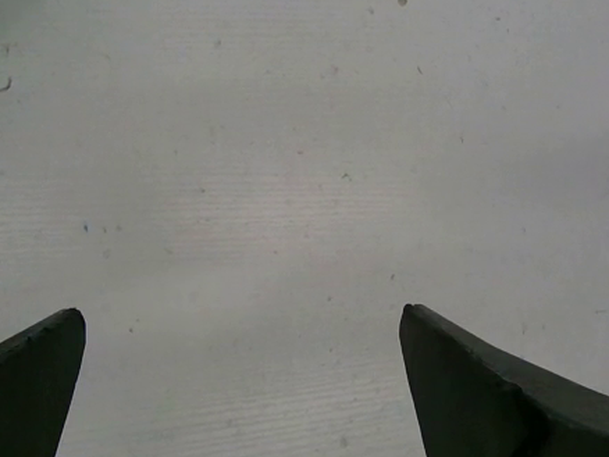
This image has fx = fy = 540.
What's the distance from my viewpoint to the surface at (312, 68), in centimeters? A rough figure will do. 34 centimeters
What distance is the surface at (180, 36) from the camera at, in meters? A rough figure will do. 0.32 meters
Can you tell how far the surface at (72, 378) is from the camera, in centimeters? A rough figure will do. 14 centimeters
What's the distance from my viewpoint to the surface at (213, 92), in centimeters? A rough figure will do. 32 centimeters
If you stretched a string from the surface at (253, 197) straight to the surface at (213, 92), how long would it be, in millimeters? 68 millimeters
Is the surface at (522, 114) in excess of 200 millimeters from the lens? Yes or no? Yes
